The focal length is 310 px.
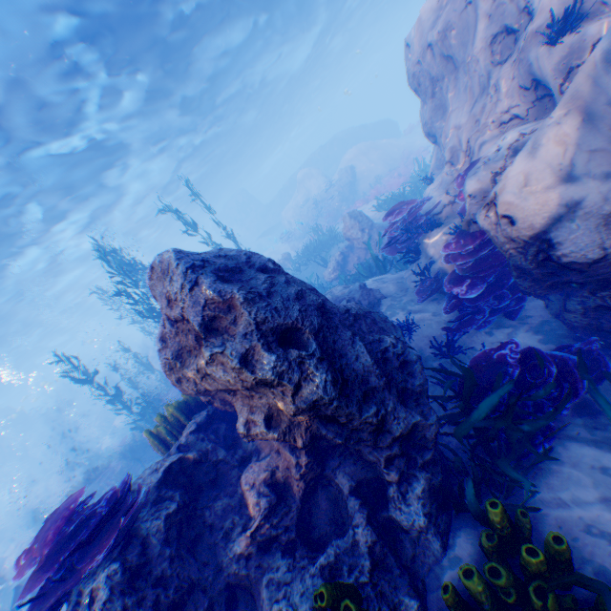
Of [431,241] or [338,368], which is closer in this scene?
[338,368]

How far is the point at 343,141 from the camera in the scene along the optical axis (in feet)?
124

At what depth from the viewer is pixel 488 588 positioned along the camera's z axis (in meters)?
2.56

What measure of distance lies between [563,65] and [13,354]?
47.3 meters

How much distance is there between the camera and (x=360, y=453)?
3.89 meters

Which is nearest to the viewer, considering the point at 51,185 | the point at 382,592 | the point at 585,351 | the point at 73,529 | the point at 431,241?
the point at 382,592

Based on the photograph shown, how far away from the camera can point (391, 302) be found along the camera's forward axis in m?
7.33

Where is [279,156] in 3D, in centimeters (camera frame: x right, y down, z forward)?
(-554, -3151, 6444)

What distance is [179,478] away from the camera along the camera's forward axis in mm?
4207

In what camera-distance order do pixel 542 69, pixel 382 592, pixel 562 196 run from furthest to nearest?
1. pixel 542 69
2. pixel 562 196
3. pixel 382 592

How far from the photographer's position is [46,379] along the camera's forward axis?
67750 mm

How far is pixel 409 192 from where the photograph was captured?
638 inches

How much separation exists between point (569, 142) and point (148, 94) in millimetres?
18147

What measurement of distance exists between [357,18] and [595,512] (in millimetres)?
41571

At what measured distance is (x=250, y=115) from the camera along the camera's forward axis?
29.8 meters

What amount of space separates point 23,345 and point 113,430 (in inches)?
729

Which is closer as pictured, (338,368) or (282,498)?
(338,368)

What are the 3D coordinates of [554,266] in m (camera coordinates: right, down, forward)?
(3.34, -0.52, 4.10)

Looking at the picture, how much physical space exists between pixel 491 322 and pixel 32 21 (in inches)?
567

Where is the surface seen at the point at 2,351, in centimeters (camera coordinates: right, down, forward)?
(-2973, 454, 2997)

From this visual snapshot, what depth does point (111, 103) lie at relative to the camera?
13.8 m

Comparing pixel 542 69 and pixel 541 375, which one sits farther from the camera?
pixel 542 69

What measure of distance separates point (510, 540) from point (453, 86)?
9534 millimetres
